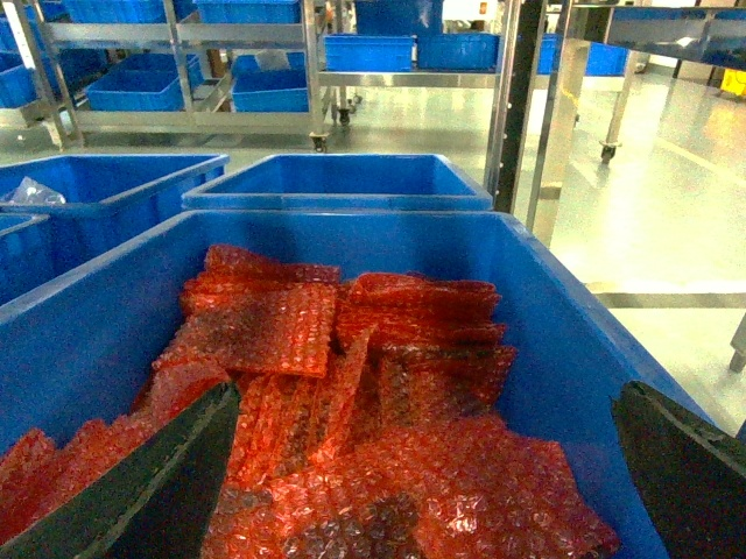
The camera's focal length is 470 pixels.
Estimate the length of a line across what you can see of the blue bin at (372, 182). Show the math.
Real size ≈ 34.9 cm
Opposite edges: (210, 182), (474, 182)
Apparent size = 474 - 210 = 264 px
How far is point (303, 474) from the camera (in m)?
0.25
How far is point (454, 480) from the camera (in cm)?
23.2
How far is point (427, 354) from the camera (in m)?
0.40
